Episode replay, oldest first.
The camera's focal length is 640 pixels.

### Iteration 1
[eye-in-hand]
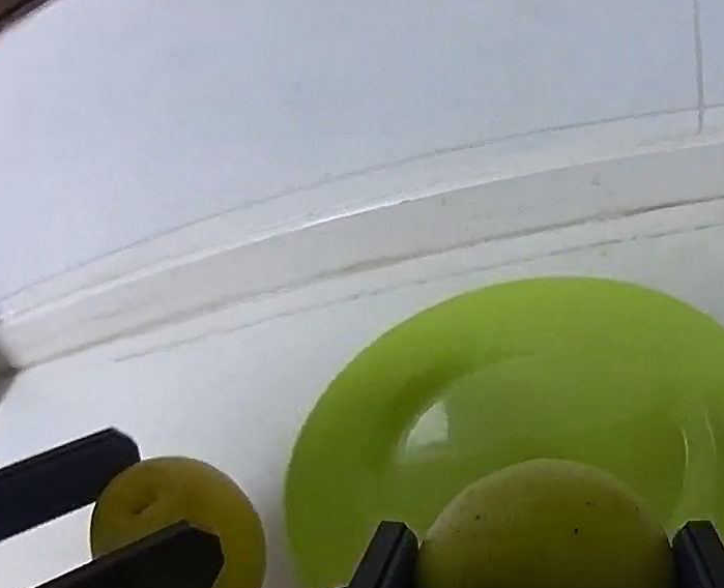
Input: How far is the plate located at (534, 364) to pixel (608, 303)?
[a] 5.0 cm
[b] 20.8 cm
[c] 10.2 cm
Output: [a] 5.0 cm

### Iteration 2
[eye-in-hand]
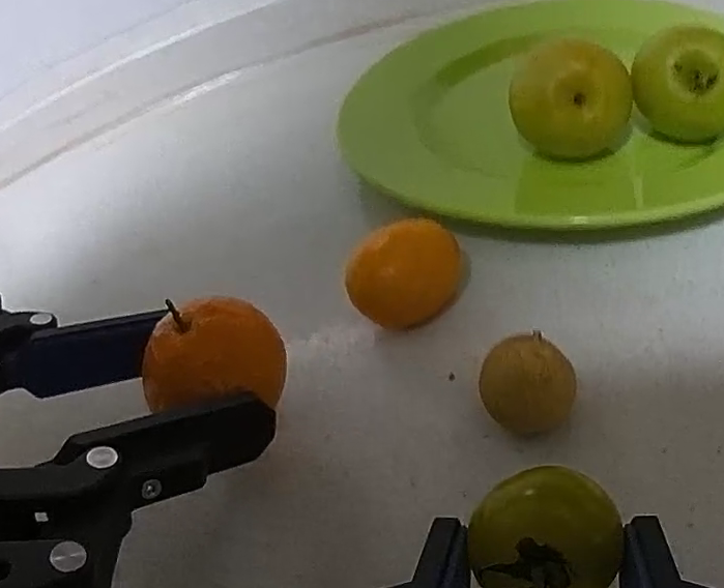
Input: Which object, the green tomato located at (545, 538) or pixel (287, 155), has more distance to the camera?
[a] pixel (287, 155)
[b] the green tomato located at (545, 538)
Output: [a] pixel (287, 155)
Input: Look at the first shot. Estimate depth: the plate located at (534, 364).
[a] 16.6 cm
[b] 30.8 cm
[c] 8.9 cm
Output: [b] 30.8 cm
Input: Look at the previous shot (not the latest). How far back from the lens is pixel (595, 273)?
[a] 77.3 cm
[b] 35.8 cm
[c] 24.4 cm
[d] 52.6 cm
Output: [b] 35.8 cm
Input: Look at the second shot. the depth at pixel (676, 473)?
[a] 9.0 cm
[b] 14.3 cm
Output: [b] 14.3 cm
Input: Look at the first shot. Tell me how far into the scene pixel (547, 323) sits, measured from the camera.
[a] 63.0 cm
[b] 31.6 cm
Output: [b] 31.6 cm
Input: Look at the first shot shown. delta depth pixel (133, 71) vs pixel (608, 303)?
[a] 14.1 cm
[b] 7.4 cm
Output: [b] 7.4 cm
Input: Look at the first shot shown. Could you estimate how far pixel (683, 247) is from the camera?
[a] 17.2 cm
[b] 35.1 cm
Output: [b] 35.1 cm
